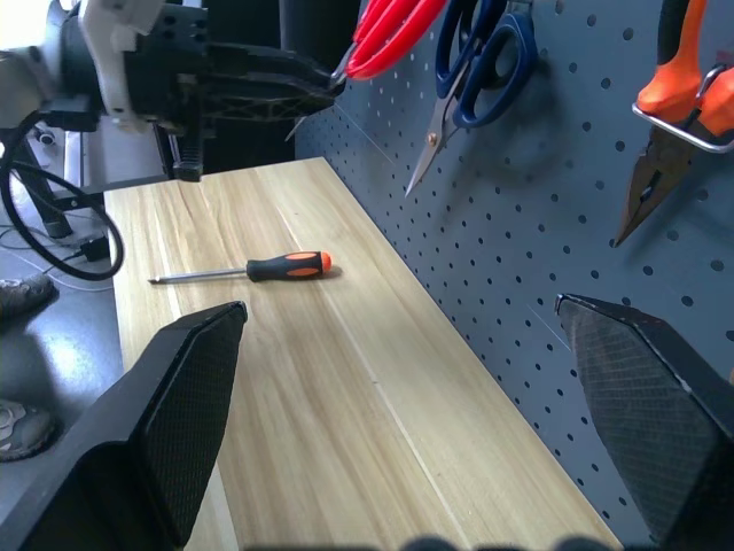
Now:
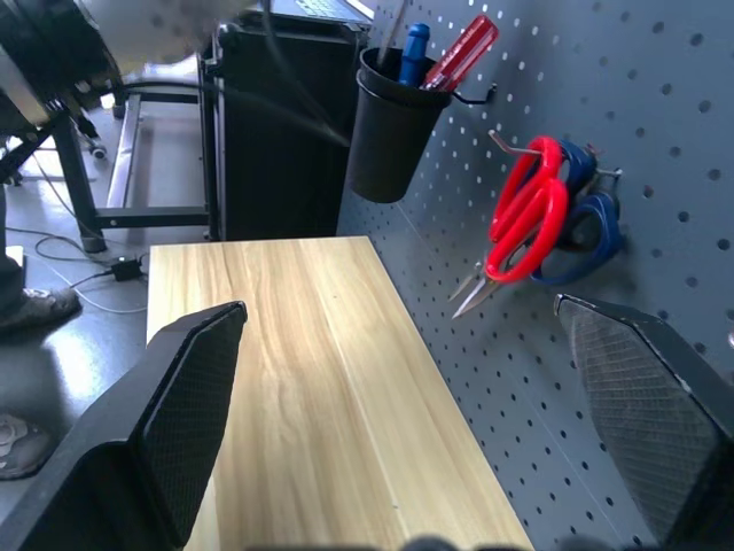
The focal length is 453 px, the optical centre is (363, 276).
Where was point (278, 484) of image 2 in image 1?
[259, 379]
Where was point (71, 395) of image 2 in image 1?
[63, 375]
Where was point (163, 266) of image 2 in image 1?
[119, 210]
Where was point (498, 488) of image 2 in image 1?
[471, 355]
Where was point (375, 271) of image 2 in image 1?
[334, 187]
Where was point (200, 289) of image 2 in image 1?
[160, 224]
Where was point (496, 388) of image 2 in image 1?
[456, 260]
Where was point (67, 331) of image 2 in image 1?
[47, 315]
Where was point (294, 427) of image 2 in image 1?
[269, 329]
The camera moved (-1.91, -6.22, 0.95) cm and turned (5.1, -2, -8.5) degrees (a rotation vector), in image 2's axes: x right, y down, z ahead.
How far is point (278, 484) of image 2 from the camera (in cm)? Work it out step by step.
Match in image 1: (259, 379)
Lens distortion: small
Without the rotation = (259, 379) rotated by (-5.1, 2, 8.5) degrees = (256, 405)
Disparity in y = 405 - 484 = -79 px
Pixels from centre = 405 - 276 = 129 px
Depth = (focal length * move down - pixels from centre * move ahead) / disparity = (453 * (-6.22) - 129 * 0.95) / (-79) = (-2817.66 - 122.55) / (-79) = -2940.21 / (-79) = 37.2 cm
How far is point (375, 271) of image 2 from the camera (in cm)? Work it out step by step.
Match in image 1: (334, 187)
Lens distortion: small
Without the rotation = (334, 187) rotated by (-5.1, 2, 8.5) degrees = (360, 226)
Disparity in y = 226 - 271 = -45 px
Pixels from centre = 226 - 276 = -50 px
Depth = (focal length * move down - pixels from centre * move ahead) / disparity = (453 * (-6.22) - (-50) * 0.95) / (-45) = (-2817.66 - (-47.5)) / (-45) = -2770.16 / (-45) = 61.6 cm
